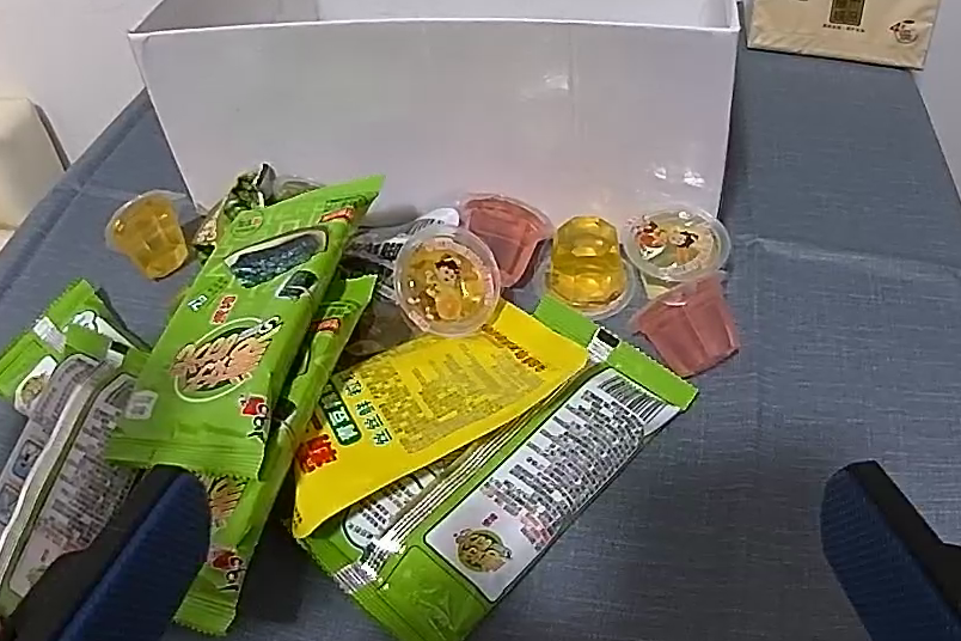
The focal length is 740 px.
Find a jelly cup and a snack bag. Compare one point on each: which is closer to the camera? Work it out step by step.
Jelly cup: at (691, 327), depth ≈ 29.0 cm
Snack bag: at (446, 542), depth ≈ 23.7 cm
Compare the depths: 23.7 < 29.0
Closer to the camera: snack bag
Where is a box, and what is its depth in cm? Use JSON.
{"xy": [538, 46], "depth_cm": 28.4}
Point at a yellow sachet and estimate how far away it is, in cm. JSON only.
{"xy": [418, 402], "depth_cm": 27.0}
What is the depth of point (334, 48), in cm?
30.1
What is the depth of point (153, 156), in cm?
44.4
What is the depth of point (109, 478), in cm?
24.6
